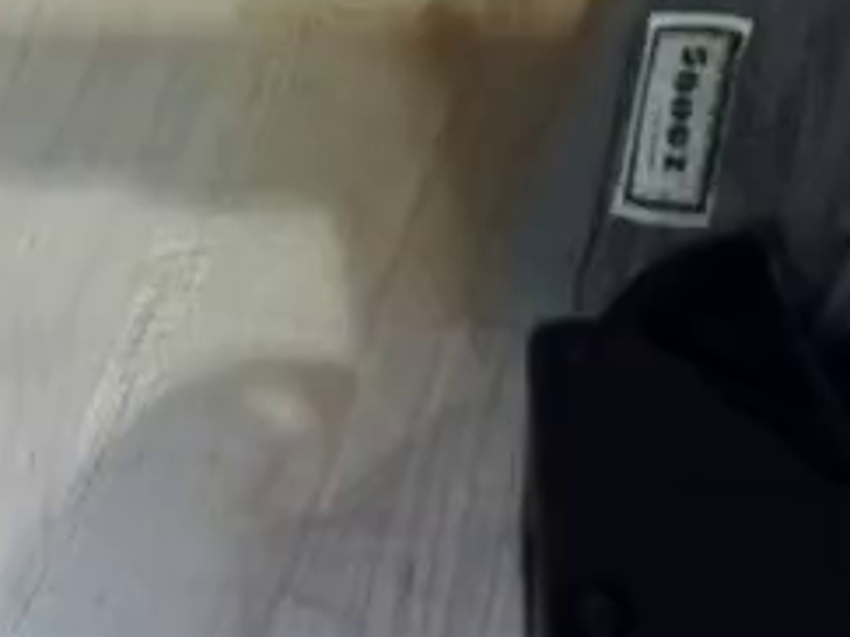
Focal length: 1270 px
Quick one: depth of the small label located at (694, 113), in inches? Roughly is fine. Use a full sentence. From the viewpoint of this photo, the small label located at (694, 113) is 8 inches away.
